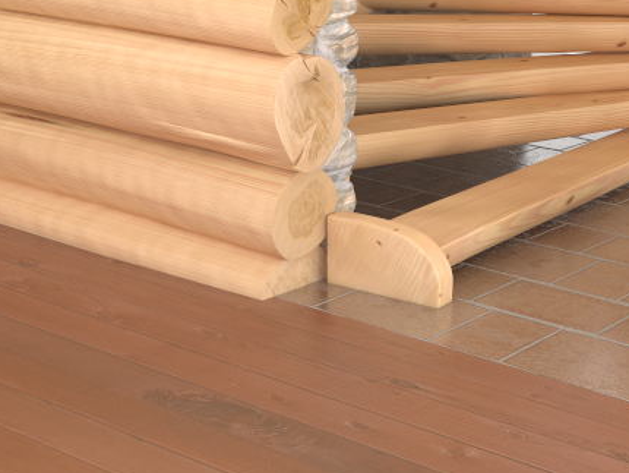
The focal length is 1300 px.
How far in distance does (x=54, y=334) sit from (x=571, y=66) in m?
3.24

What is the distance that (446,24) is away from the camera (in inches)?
259

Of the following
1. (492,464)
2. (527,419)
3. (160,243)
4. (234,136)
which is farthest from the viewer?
(160,243)

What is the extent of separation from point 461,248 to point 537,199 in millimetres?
680

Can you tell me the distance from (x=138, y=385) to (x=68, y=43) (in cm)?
178

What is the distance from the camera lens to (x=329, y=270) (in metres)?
5.03

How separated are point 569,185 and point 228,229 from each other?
168 cm

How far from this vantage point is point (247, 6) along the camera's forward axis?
4.64 metres

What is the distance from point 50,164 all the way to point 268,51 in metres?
1.33

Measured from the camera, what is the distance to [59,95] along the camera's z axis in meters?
5.41

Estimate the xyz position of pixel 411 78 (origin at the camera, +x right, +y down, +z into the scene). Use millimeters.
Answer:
(460, -741, 6166)

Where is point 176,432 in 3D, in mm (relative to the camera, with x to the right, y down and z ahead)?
(-394, 562, 3766)

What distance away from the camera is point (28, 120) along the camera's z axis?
5749mm

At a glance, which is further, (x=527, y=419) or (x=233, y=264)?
(x=233, y=264)

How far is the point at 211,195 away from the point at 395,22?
6.42ft

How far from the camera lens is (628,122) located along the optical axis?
21.9ft

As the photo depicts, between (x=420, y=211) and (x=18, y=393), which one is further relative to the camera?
(x=420, y=211)

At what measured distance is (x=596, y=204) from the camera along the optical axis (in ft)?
20.4

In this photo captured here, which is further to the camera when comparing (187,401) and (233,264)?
(233,264)

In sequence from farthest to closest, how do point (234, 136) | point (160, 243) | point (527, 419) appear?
1. point (160, 243)
2. point (234, 136)
3. point (527, 419)

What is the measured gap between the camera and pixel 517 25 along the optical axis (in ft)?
21.9

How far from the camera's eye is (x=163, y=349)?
4.39m

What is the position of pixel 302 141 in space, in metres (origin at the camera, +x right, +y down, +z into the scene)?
(-0.04, -0.34, 4.71)
